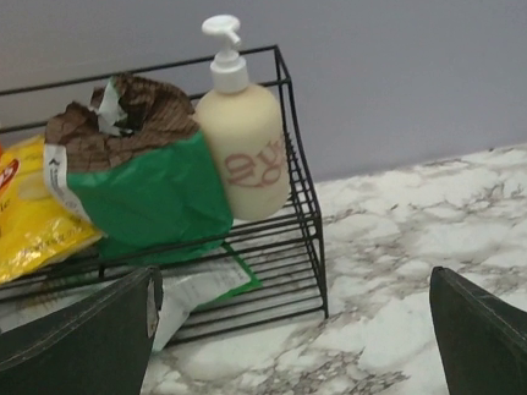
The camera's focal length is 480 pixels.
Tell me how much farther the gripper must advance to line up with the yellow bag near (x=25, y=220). 7.6 in
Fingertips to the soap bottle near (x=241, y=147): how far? 11.4 in
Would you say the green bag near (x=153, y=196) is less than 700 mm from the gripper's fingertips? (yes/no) yes
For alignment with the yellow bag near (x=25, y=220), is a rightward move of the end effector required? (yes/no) no
